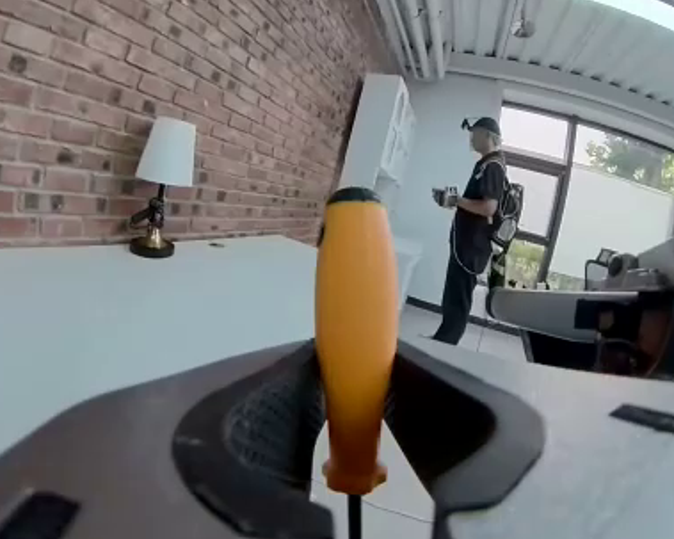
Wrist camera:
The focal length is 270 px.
**Question:** Give the depth of the spot at (x=568, y=209) relative to the camera. In cm, please. Answer in JSON.
**Answer:** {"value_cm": 253.2}

**Question:** Give the depth of the screwdriver at pixel (x=356, y=326) relative to the camera. In cm, please. Answer in JSON.
**Answer:** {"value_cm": 8.2}

**Question:** Give the depth of the spot at (x=376, y=354) relative to the camera. In cm, please. Answer in JSON.
**Answer:** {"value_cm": 8.2}

**Question:** Give the depth of the spot at (x=351, y=255) relative to the camera. In cm, please. Answer in JSON.
**Answer:** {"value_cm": 8.2}

**Question:** Give the depth of the spot at (x=125, y=91) relative to the camera. In cm, please. Answer in JSON.
**Answer:** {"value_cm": 50.7}

**Question:** Give the depth of the spot at (x=239, y=95) relative to the camera. In cm, please. Answer in JSON.
**Answer:** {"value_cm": 84.5}

**Question:** the depth at the spot at (x=408, y=214)? In cm, please. Answer in JSON.
**Answer:** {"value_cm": 296.5}

**Question:** Tell me how far into the scene the spot at (x=564, y=331) sits, measured from the camera. In cm, please. Answer in JSON.
**Answer:** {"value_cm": 14.8}

